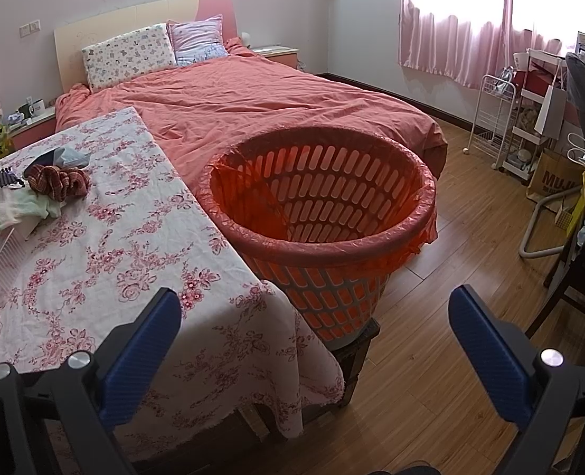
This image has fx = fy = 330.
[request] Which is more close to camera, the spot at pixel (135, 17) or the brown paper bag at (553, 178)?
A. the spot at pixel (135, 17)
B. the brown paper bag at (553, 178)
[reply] B
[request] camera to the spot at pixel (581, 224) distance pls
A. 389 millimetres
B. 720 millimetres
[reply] B
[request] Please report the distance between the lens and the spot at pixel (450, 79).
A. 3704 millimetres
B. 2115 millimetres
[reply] B
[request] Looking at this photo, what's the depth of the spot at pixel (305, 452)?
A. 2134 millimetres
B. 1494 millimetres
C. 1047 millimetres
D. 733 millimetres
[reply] D
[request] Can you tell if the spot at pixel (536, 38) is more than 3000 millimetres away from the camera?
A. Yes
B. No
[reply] B
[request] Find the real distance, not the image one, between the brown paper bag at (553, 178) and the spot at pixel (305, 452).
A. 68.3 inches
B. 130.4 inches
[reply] A
